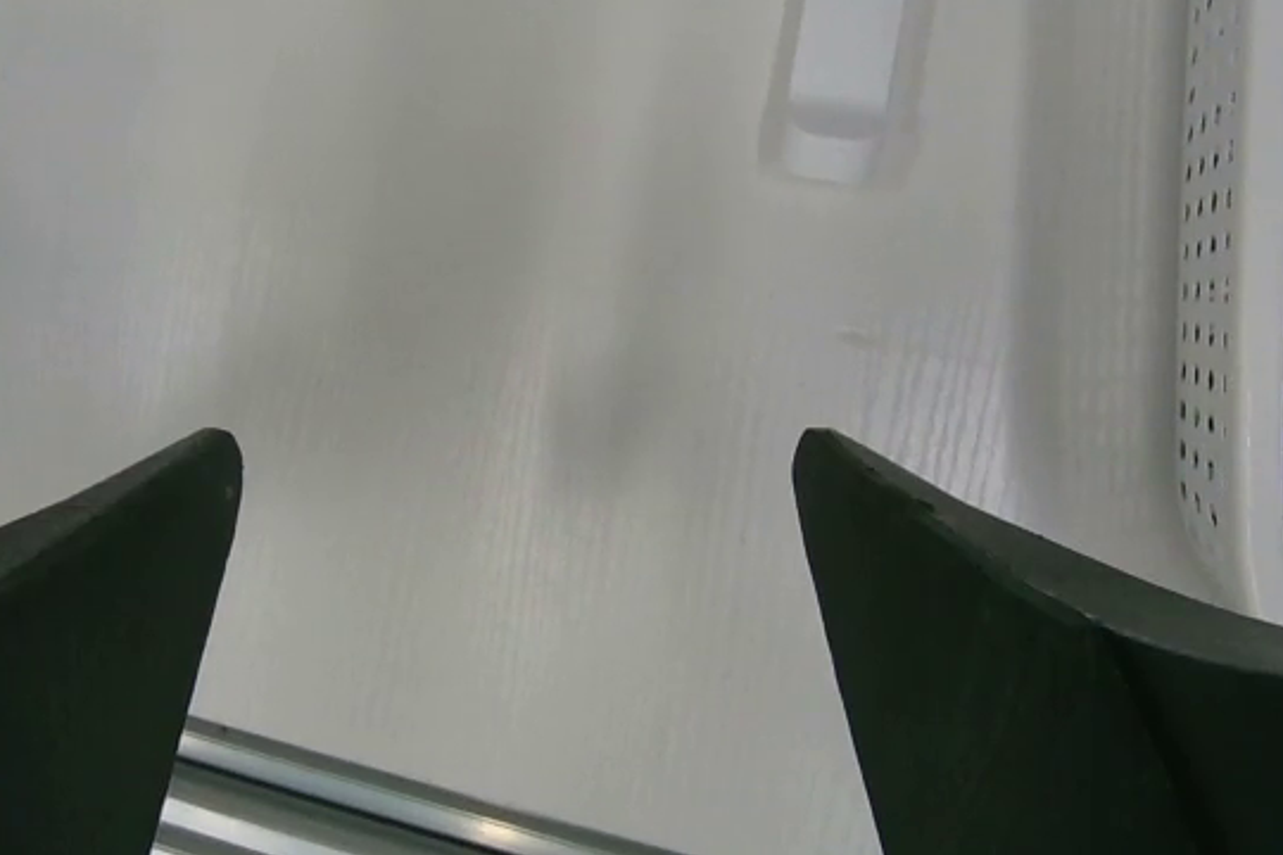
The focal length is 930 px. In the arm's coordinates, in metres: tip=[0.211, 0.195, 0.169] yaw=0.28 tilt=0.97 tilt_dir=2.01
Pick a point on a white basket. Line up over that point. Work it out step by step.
White basket: pixel (1234, 231)
Where the gripper would land: (625, 423)
Error right in the image: about 0.143 m
Error up in the image: about 0.046 m
Image right, in the arm's axes = (cos(yaw), sin(yaw)) = (cos(0.28), sin(0.28)) = (0.961, 0.276)
Image up, in the arm's axes = (-sin(yaw), cos(yaw)) = (-0.276, 0.961)
Move = error right * image right + error up * image up = 0.143 * (0.961, 0.276) + 0.046 * (-0.276, 0.961) = (0.125, 0.084) m
Goal = tip + move = (0.211, 0.195) + (0.125, 0.084) = (0.336, 0.279) m
Distance to move = sqrt(0.125^2 + 0.084^2) = 0.151 m
Lined up before the move (within 0.02 m)? 0.151 >= 0.02, so no
